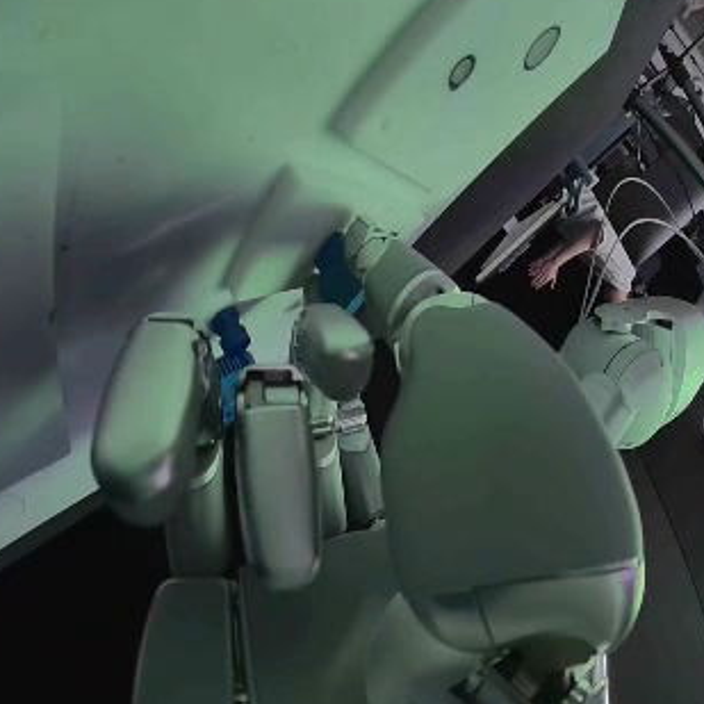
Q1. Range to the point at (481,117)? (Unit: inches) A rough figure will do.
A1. Maybe 5 in.

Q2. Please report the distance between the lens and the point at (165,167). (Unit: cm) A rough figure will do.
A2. Maybe 6 cm.

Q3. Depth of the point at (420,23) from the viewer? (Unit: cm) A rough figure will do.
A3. Looks like 7 cm.

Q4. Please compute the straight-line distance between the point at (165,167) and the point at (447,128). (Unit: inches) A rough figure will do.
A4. approx 4 in

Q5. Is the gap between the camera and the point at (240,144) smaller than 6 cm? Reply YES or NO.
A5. NO

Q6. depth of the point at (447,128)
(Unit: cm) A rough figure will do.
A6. It's 11 cm away.

